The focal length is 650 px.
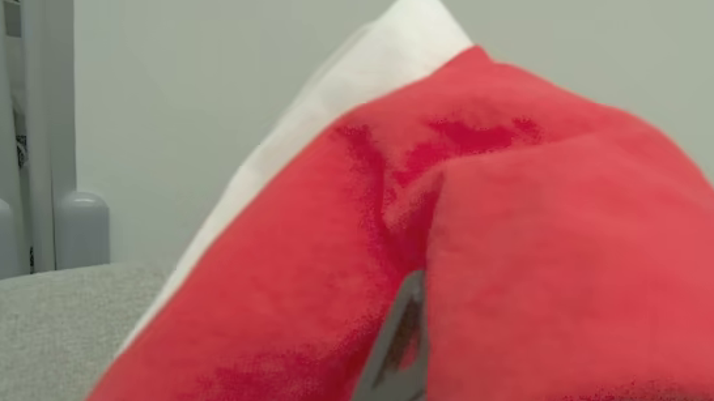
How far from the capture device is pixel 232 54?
558 millimetres

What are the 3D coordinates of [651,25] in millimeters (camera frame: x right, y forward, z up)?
(327, 689, 195)

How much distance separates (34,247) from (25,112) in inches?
4.81

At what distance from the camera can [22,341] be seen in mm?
273

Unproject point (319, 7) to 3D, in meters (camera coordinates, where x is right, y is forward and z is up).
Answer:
(-0.031, 0.562, 0.164)

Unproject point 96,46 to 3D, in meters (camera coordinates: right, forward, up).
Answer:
(-0.199, 0.521, 0.118)

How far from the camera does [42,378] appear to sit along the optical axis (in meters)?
0.25

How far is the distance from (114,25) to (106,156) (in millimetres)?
113

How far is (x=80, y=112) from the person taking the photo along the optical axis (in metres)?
0.54

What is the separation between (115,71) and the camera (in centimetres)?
53.6

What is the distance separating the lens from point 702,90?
77.4 centimetres

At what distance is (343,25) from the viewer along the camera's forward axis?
57.3 centimetres

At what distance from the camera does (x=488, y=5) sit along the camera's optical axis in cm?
61.2

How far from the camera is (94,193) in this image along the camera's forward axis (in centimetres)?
58.2
